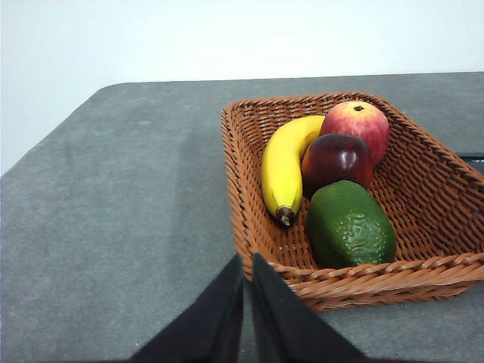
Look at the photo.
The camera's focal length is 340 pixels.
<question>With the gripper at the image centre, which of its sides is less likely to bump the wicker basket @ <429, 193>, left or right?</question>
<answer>left</answer>
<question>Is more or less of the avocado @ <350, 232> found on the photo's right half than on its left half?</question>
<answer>more</answer>
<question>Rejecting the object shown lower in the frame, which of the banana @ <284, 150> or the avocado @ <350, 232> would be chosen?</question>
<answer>the banana</answer>
